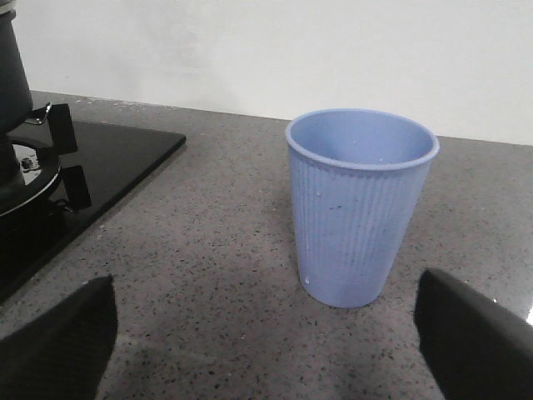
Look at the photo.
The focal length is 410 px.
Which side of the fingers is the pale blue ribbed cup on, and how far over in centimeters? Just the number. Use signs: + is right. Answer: +4.4
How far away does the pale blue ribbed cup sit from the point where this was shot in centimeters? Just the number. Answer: 19.7
